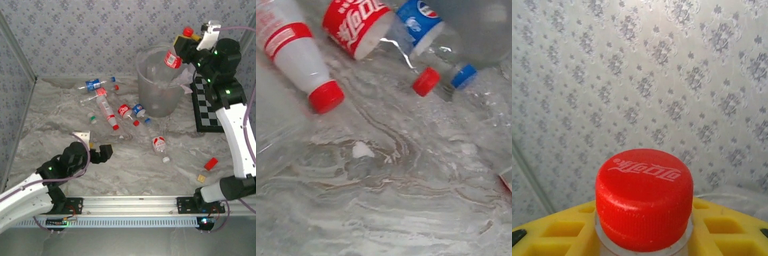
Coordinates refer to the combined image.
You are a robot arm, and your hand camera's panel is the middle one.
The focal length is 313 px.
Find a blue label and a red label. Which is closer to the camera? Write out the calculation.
Blue label: at (419, 19), depth ≈ 34.3 cm
Red label: at (355, 17), depth ≈ 30.0 cm
Depths: 30.0 < 34.3
Closer to the camera: red label
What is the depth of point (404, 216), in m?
0.283
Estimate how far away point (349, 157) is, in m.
0.287
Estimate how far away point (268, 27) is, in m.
0.257
